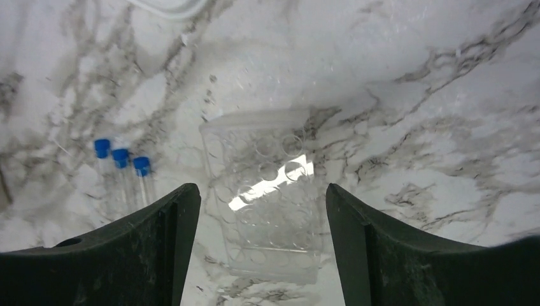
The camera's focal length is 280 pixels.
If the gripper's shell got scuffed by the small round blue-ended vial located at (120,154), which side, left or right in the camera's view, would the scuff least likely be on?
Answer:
Right.
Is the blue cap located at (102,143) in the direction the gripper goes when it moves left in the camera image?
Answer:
Yes.
